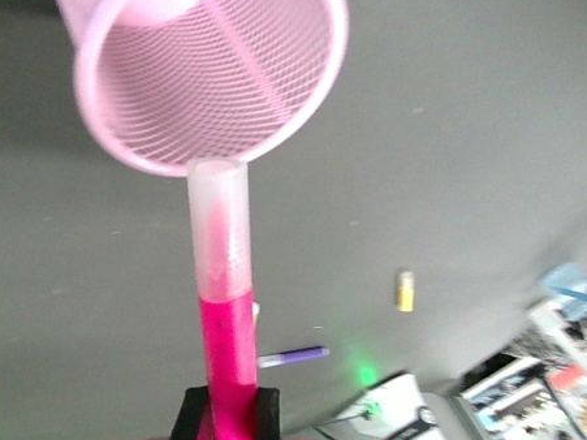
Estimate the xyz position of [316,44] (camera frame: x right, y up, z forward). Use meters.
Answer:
(0.008, 0.063, 0.185)

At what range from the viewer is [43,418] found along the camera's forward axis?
1.681 ft

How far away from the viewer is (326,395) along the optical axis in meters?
0.98

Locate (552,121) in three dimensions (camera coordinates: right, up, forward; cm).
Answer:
(24.9, 9.4, 50.3)

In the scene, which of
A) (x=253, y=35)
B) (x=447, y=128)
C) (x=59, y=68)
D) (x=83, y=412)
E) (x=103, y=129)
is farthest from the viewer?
(x=83, y=412)

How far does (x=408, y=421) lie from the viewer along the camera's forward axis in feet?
3.58

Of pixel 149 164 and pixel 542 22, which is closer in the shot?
pixel 149 164

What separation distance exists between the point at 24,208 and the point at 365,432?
104.9 cm

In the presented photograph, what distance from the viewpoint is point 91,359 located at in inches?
18.17

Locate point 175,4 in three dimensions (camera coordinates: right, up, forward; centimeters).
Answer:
(-5.3, 9.6, 22.8)

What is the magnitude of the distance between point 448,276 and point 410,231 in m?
0.21

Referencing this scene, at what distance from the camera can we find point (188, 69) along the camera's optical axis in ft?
0.71

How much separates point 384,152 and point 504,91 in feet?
0.36

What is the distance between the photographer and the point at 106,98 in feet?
0.54

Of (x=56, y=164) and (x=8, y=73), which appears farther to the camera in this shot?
(x=56, y=164)

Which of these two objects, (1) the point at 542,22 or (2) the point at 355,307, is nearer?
(1) the point at 542,22

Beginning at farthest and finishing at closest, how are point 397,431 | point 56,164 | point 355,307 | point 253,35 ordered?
point 397,431
point 355,307
point 56,164
point 253,35

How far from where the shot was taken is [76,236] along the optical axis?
12.82 inches

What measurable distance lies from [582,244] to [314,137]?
2.516ft

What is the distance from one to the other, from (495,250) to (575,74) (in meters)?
0.34

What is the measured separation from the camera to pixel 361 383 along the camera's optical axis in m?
1.04

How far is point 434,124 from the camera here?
414mm

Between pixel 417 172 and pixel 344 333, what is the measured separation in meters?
0.34
